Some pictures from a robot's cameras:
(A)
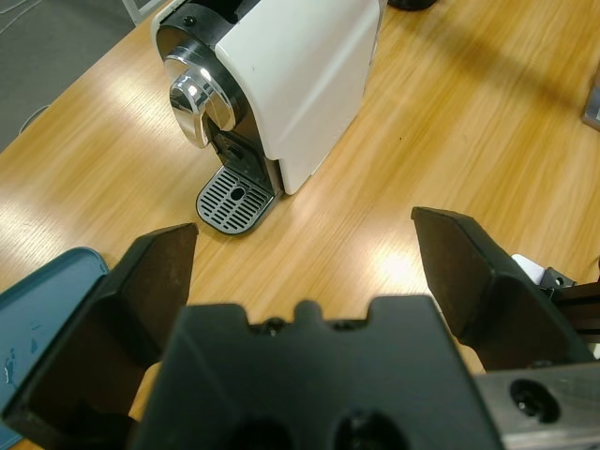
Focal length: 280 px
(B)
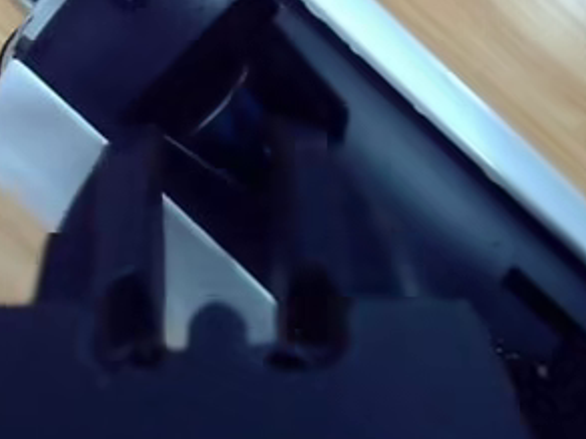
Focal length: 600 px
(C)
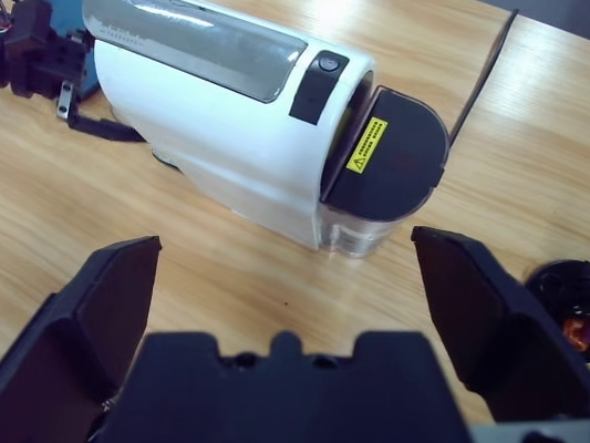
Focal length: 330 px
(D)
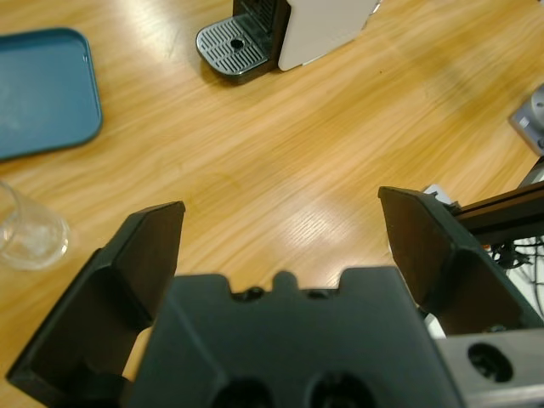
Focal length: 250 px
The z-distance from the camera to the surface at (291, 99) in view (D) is 375 millimetres.
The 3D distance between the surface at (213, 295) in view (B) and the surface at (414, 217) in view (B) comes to 43 millimetres.
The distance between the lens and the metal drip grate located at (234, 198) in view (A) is 357 millimetres.
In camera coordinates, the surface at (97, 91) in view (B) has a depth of 110 millimetres.
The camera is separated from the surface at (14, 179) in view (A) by 396 millimetres.
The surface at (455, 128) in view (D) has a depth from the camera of 435 millimetres.
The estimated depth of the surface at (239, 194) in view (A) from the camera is 357 millimetres.
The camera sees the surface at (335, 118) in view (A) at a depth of 339 millimetres.
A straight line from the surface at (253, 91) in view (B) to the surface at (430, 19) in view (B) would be 278 millimetres long.
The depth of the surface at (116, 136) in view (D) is 305 millimetres.
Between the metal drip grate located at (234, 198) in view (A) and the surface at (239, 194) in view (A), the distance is 8 millimetres.
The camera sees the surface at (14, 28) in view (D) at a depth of 305 millimetres.
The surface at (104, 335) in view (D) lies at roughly 73 millimetres from the camera.
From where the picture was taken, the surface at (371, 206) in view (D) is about 362 millimetres away.
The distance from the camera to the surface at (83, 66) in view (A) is 1462 millimetres.
